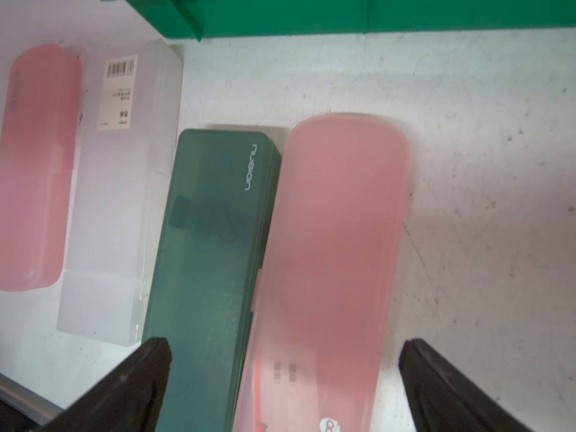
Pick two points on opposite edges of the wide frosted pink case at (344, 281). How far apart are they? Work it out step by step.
Actual size ≈ 7.7 cm
Opposite edges: (262, 267), (391, 289)
Size in pixels = sqrt((391 - 262)^2 + (289 - 267)^2) = 131 px
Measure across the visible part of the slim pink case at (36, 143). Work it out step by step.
Actual size ≈ 21.9 cm
Opposite edges: (20, 290), (47, 44)
Size in pixels = sqrt((47 - 20)^2 + (290 - 44)^2) = 247 px
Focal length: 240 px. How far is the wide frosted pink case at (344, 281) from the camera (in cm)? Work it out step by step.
Distance from the camera = focal length * actual size / size in pixels = 240 * 7.7 / 131 = 14.1 cm
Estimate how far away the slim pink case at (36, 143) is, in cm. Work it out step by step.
Distance from the camera = focal length * actual size / size in pixels = 240 * 21.9 / 247 = 21.3 cm
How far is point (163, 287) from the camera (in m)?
0.163
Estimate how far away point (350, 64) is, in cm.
17.1
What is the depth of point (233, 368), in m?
0.146
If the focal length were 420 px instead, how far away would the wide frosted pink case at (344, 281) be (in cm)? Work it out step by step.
Distance from the camera = focal length * actual size / size in pixels = 420 * 7.7 / 131 = 24.7 cm
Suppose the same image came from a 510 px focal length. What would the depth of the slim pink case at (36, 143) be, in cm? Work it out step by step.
Distance from the camera = focal length * actual size / size in pixels = 510 * 21.9 / 247 = 45.2 cm
